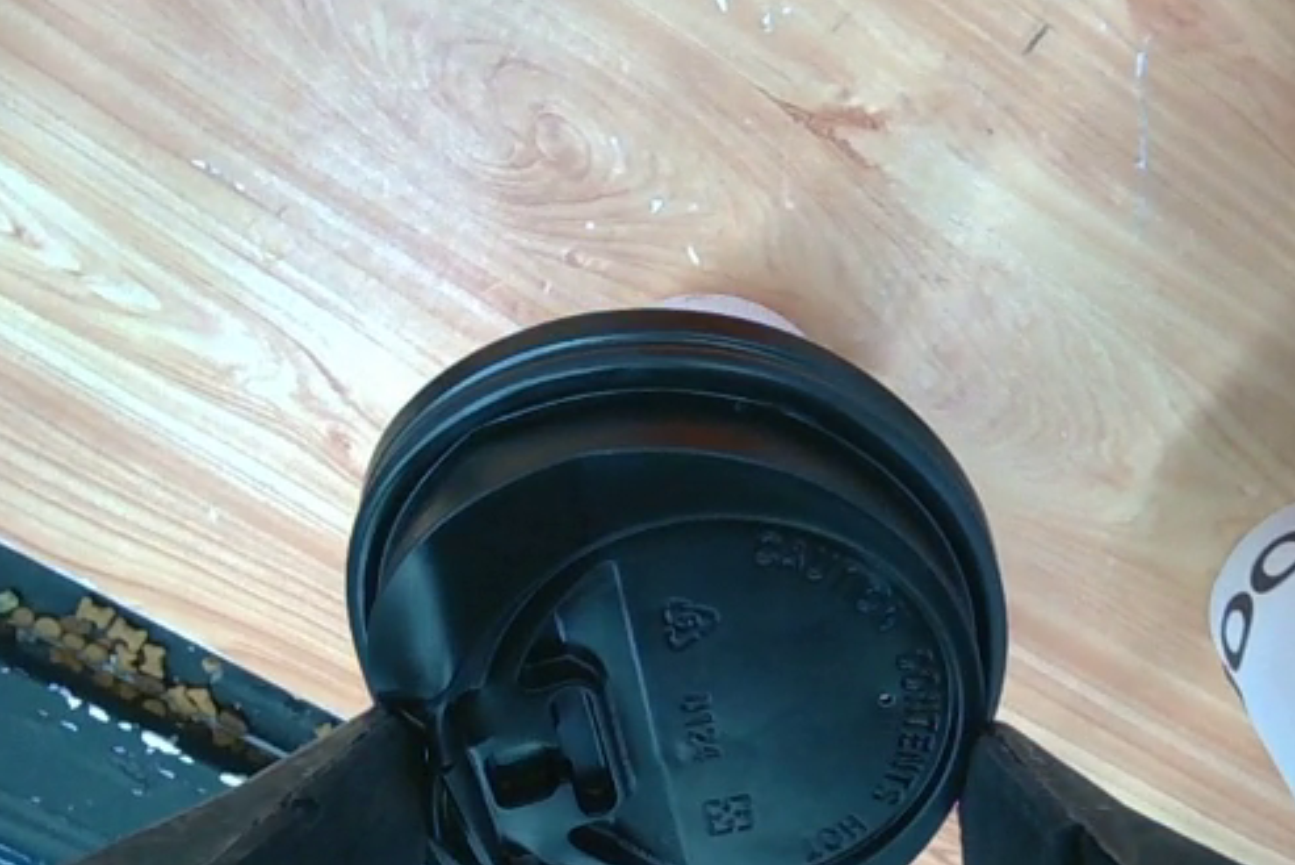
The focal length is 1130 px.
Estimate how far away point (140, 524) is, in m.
0.295
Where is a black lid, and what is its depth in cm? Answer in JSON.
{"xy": [676, 598], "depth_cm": 12.1}
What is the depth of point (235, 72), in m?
0.252
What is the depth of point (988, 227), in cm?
26.4
